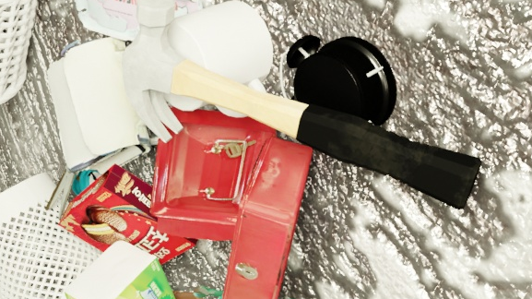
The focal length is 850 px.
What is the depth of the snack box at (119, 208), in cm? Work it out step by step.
Endpoints: (82, 190), (179, 255)
Real span ≈ 14.7 cm
Apparent span = √((179 - 82)² + (255 - 190)²) = 117 px
Depth = focal length × real span / apparent span = 850 × 14.7 / 117 = 106.8 cm
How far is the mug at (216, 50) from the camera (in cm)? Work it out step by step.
Endpoints: (210, 6), (210, 107)
Real span ≈ 10.1 cm
Apparent span = 107 - 6 = 101 px
Depth = focal length × real span / apparent span = 850 × 10.1 / 101 = 85.0 cm
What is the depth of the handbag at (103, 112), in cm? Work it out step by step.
Endpoints: (79, 45), (108, 155)
Real span ≈ 13.5 cm
Apparent span = √((108 - 79)² + (155 - 45)²) = 114 px
Depth = focal length × real span / apparent span = 850 × 13.5 / 114 = 100.7 cm
